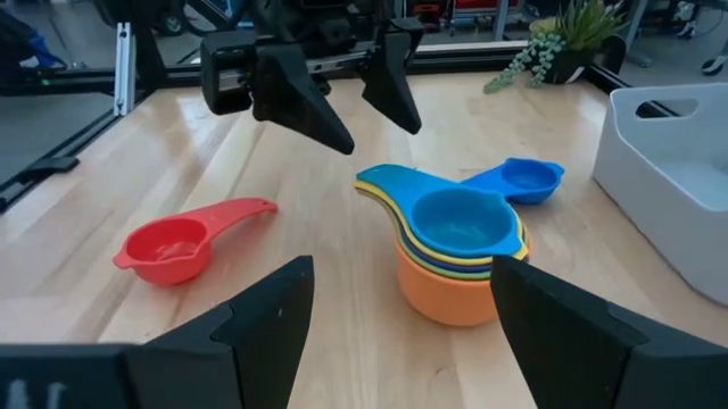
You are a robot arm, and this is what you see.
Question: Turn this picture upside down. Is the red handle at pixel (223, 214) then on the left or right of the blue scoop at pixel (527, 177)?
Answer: Right

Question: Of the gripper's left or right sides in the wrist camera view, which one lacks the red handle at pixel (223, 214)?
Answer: Right

